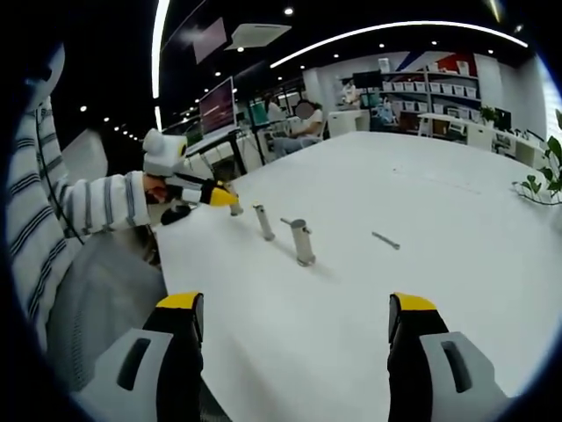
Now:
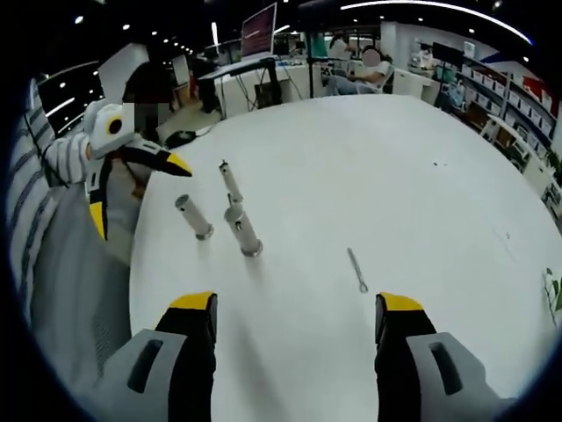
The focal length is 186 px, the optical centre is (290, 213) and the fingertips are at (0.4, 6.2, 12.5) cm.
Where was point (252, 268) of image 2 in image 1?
[316, 271]
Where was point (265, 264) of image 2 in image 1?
[325, 265]
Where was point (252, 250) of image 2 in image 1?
[308, 259]
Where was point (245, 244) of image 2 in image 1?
[302, 254]
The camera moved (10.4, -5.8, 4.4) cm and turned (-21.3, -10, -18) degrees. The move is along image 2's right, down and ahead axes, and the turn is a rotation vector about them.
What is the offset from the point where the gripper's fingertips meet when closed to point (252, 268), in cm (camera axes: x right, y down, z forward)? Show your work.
Match in image 1: (316, 271)
Lens distortion: small
Without the rotation = (316, 271) rotated by (21.3, 10, 18) degrees = (339, 212)
Shift in x = 339 - 252 = 87 px
Pixels from centre = 339 - 290 = 49 px
Depth = (focal length × move right - pixels from centre × move ahead) / shift = (186 × 10.4 - 49 × 4.4) / 87 = (1934.4 - 215.6) / 87 = 1718.8 / 87 = 19.8 cm
Right of the camera ≈ -4.2 cm
Down from the camera ≈ 6.2 cm
From the fingertips = (right, down, depth) - fingertips = (-4.2, 6.2, 19.8) - (0.4, 6.2, 12.5) = (-4.6, 0.0, 7.3) cm
Would the fingertips close on that exact spot? no
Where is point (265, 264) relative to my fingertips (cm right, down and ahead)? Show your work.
Match in image 1: (325, 265)
Lens distortion: small
Without the rotation = (325, 265) rotated by (21.3, 10, 18) degrees = (350, 209)
Shift in x = 350 - 265 = 85 px
Pixels from centre = 350 - 290 = 60 px
Depth = (focal length × move right - pixels from centre × move ahead) / shift = (186 × 10.4 - 60 × 4.4) / 85 = (1934.4 - 264) / 85 = 1670.4 / 85 = 19.7 cm
Right of the camera ≈ -2.7 cm
Down from the camera ≈ 5.6 cm
From the fingertips = (right, down, depth) - fingertips = (-2.7, 5.6, 19.7) - (0.4, 6.2, 12.5) = (-3.1, -0.6, 7.2) cm
Would the fingertips close on that exact spot? no
